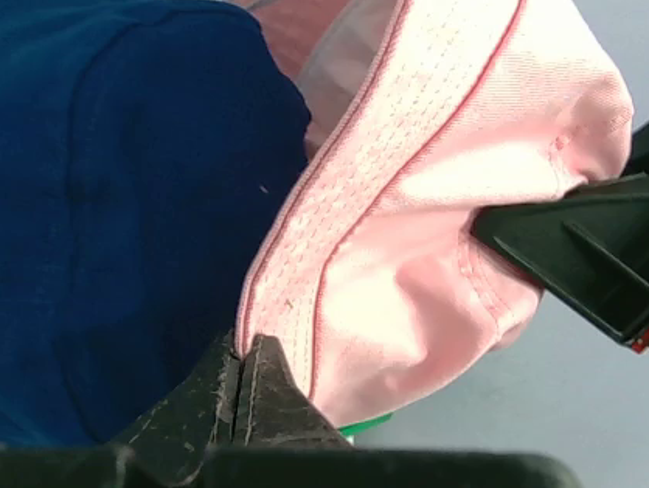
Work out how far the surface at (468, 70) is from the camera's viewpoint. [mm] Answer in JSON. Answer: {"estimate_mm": 169}
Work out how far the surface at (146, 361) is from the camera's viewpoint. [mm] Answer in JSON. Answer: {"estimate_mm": 169}
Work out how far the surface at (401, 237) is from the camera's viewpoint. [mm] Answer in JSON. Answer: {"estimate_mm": 191}
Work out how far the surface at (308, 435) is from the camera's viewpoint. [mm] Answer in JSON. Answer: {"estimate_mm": 82}
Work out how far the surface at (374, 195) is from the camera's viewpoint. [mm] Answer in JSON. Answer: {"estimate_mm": 166}
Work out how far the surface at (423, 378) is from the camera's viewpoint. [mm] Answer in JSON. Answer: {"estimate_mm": 202}
